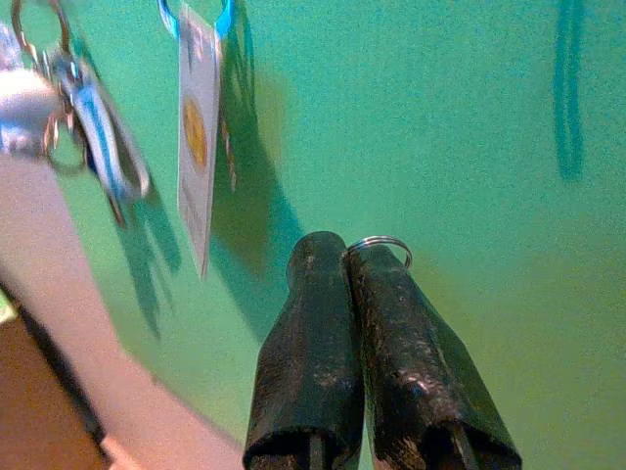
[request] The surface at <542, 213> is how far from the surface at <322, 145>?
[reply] 6.7 centimetres
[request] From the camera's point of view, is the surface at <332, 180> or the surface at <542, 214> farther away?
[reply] the surface at <332, 180>
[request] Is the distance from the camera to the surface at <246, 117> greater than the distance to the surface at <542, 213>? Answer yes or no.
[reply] yes
